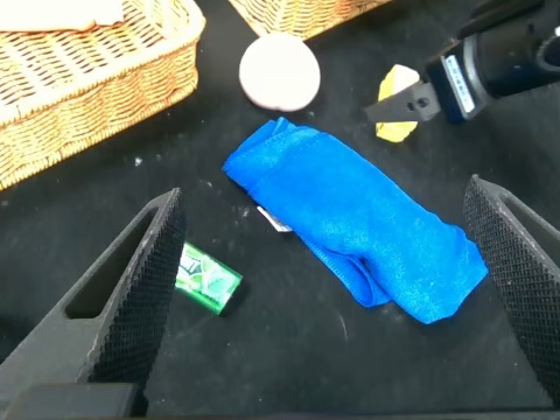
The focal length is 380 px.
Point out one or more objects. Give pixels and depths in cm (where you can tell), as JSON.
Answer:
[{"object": "towel", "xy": [355, 228], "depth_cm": 26.1}, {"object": "packet", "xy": [398, 85]}]

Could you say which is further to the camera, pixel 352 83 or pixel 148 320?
pixel 352 83

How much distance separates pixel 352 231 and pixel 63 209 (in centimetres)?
20.4

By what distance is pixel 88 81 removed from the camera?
238 mm

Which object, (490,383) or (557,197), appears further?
(557,197)

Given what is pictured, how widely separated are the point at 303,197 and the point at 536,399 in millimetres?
247

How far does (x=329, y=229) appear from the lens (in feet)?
0.87

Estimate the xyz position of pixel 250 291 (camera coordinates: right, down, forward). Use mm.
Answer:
(-21, 60, 279)

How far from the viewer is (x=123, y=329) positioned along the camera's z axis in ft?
0.25

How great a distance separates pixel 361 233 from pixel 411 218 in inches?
1.56

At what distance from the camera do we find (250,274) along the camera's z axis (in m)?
0.28

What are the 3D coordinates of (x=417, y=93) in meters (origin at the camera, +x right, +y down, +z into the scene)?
(0.101, -0.085, 0.271)

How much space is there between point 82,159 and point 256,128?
13.9 centimetres

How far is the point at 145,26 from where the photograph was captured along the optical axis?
330 millimetres

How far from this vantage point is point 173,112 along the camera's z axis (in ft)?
1.05

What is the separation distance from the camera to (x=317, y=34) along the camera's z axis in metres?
0.39

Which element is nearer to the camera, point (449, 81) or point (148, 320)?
point (148, 320)

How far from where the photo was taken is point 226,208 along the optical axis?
0.30 m
